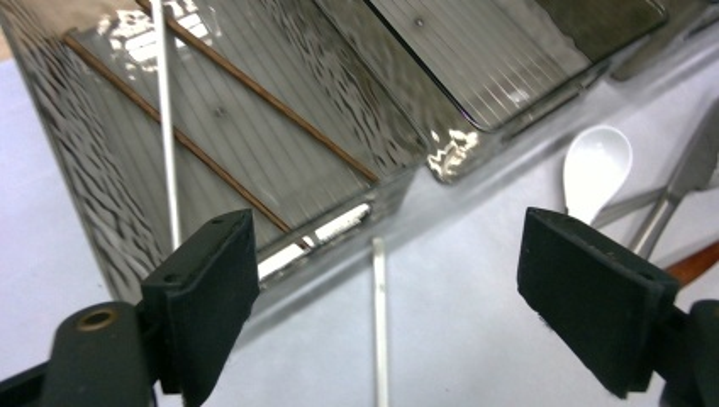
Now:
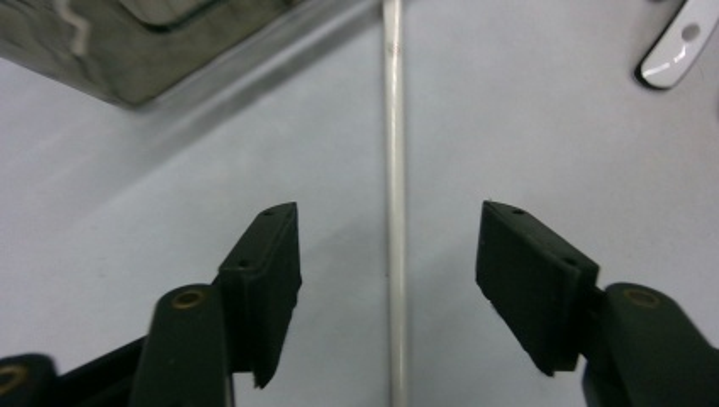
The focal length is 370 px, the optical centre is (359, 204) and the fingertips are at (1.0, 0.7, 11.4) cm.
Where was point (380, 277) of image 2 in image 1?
out of view
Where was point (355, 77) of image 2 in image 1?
[354, 302]
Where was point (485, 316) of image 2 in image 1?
out of view
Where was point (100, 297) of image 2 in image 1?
out of view
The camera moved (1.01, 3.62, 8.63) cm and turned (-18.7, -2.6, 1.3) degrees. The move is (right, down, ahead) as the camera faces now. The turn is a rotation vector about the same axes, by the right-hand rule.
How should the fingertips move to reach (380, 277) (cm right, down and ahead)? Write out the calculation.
Same point in image 1: out of view, so can't triangulate
Depth: about 14.8 cm
Right of the camera = (x - centre x) * depth / focal length = (380 - 359) * 14.8 / 370 = 0.8 cm
Down from the camera = (y - centre y) * depth / focal length = (277 - 204) * 14.8 / 370 = 2.9 cm
Offset = (right, down, depth) - fingertips = (0.8, 2.9, 14.8) - (1.0, 0.7, 11.4) = (-0.2, 2.2, 3.4) cm
Between the fingers? no
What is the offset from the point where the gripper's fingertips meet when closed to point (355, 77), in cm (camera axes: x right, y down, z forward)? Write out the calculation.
Same point in image 1: (354, 302)
Lens distortion: small
With the camera's turn undone = (354, 302) rotated by (18.7, 2.6, -1.3) degrees = (372, 179)
Shift in y = 179 - 77 = 102 px
Pixels from centre = 179 - 204 = -25 px
Depth = (focal length * move down - pixels from centre * move ahead) / shift = (370 * 3.62 - (-25) * 8.63) / 102 = (1339.4 - (-215.75)) / 102 = 1555.15 / 102 = 15.2 cm
Right of the camera = (x - centre x) * depth / focal length = (355 - 359) * 15.2 / 370 = -0.2 cm
Down from the camera = (y - centre y) * depth / focal length = (77 - 204) * 15.2 / 370 = -5.2 cm
Offset = (right, down, depth) - fingertips = (-0.2, -5.2, 15.2) - (1.0, 0.7, 11.4) = (-1.2, -5.9, 3.8) cm
Between the fingers? no
